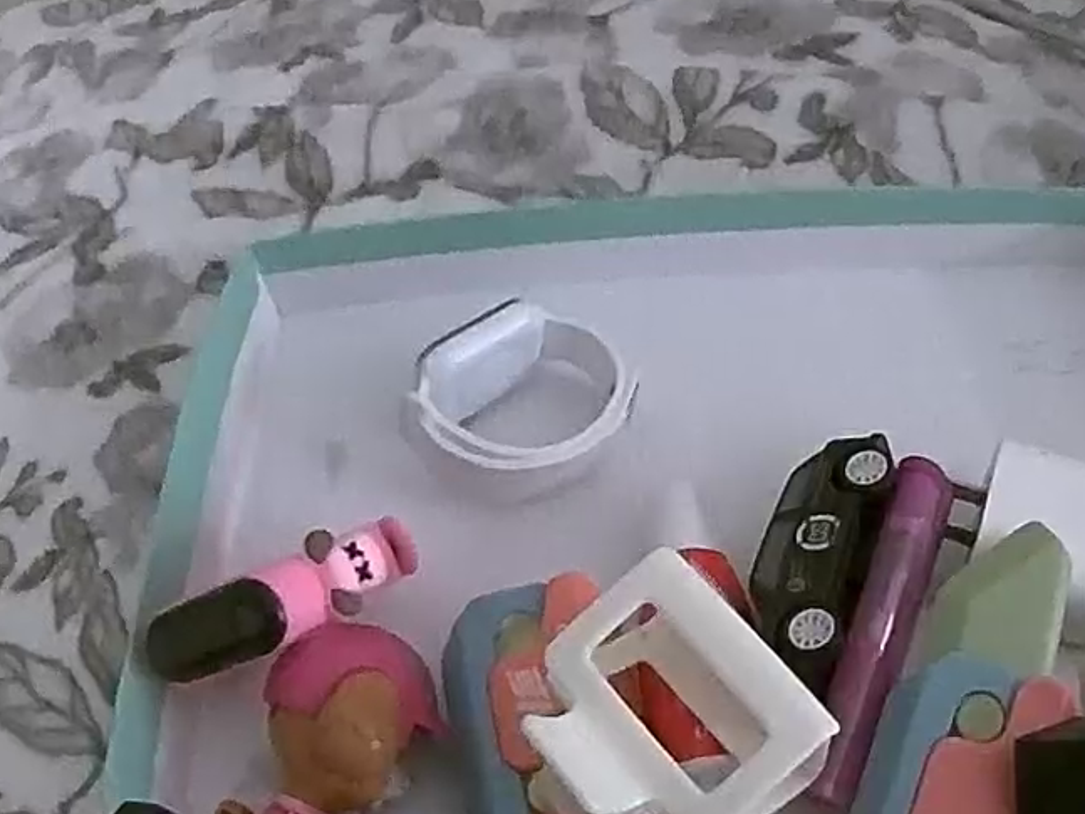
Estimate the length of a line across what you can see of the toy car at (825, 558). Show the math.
Physical size ≈ 2.5 cm
Edge pixels: (762, 538), (867, 571)
Size in the image = √((867 − 762)² + (571 − 538)²) = 110 px
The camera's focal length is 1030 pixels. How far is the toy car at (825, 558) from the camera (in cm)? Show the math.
Distance = focal length × physical size ÷ size in the image = 1030 × 2.5 ÷ 110 = 23.4 cm
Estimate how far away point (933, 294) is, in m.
0.306
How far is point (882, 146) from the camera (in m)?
0.350
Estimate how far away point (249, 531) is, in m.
0.277
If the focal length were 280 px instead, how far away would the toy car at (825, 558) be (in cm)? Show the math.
Distance = focal length × physical size ÷ size in the image = 280 × 2.5 ÷ 110 = 6.4 cm
